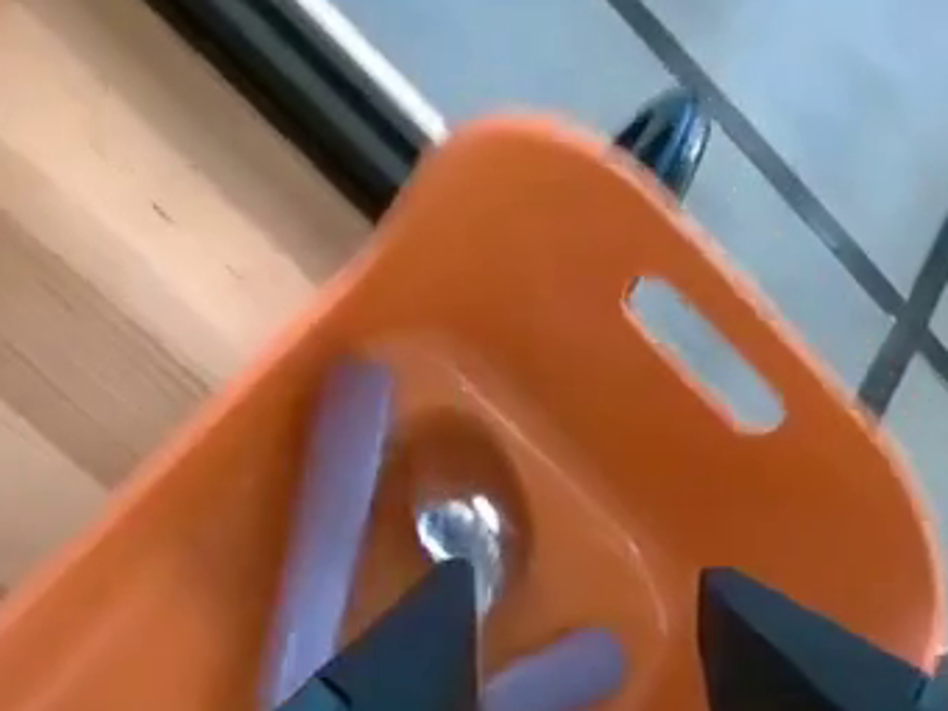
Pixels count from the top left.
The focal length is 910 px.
* **finger-to-orange bin at (x=93, y=692) gap:** 0.125 metres
